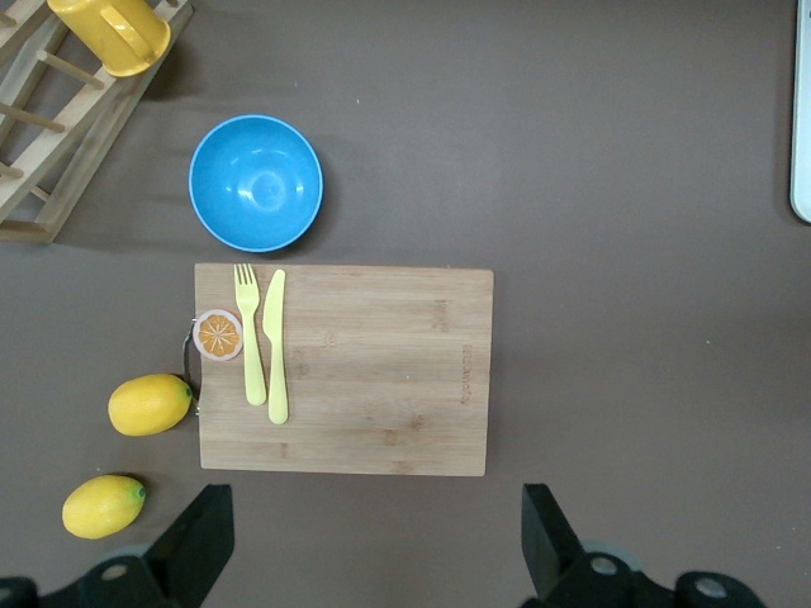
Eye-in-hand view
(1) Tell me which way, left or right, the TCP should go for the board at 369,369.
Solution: left
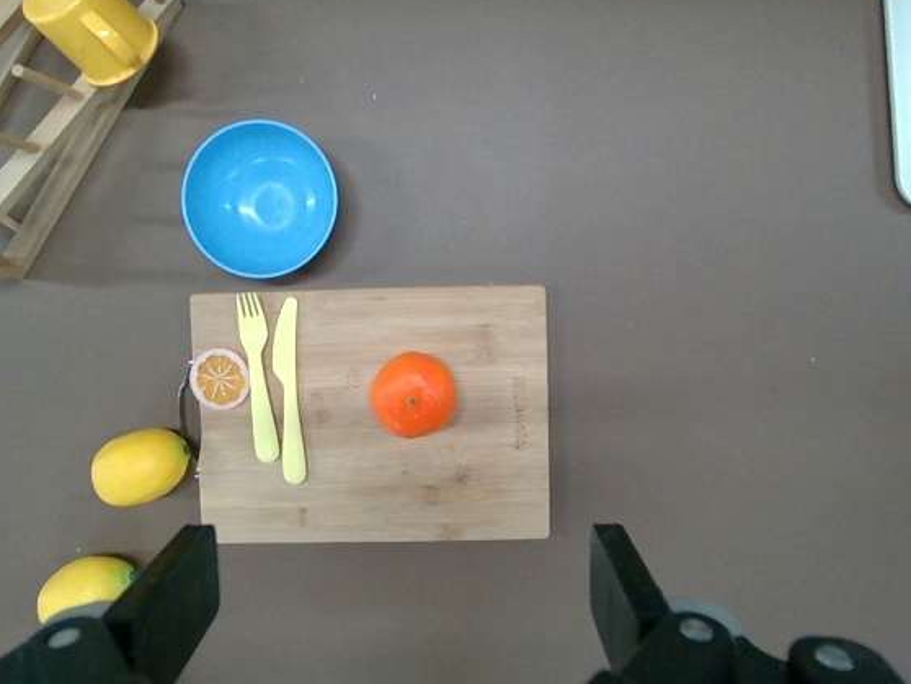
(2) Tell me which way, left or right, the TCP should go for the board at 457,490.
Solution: right
